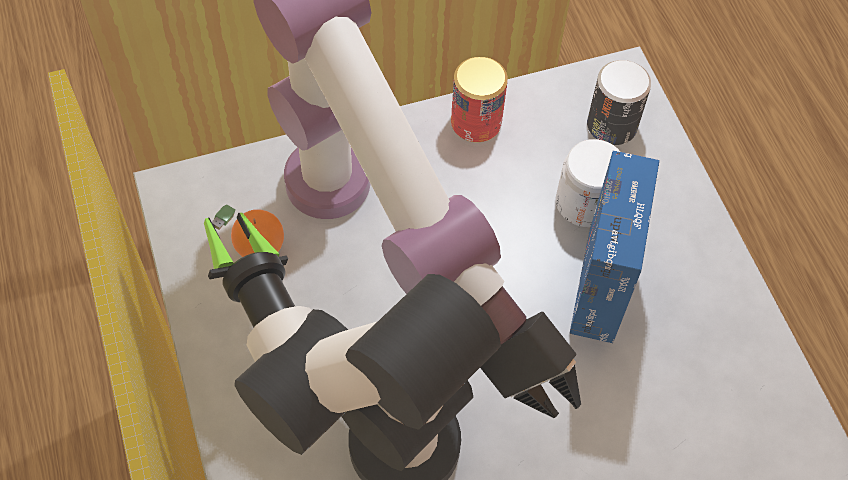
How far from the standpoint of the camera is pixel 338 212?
156.0cm

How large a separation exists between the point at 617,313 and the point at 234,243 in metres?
0.506

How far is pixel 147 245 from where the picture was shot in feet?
7.737

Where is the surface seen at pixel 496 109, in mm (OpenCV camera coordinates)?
(101, -181, 1585)

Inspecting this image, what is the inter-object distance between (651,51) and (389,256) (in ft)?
5.096

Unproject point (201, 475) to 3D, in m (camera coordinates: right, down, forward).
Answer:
(-0.365, 0.386, 1.869)

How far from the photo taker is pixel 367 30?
190.7cm

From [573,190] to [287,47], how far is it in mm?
451

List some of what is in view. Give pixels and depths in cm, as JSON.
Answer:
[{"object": "can", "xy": [478, 99], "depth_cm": 155.2}, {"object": "box", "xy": [615, 246], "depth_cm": 133.0}]

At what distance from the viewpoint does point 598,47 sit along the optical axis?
264.5 cm

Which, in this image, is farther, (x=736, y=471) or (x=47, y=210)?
(x=47, y=210)

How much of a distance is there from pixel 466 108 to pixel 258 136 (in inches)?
23.66

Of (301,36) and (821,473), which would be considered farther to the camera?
(821,473)

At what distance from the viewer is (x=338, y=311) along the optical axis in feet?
4.939

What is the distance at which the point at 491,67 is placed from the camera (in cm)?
157.4

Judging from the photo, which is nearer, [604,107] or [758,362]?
[758,362]

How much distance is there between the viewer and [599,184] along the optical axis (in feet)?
4.896

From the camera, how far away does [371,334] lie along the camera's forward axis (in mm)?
1098
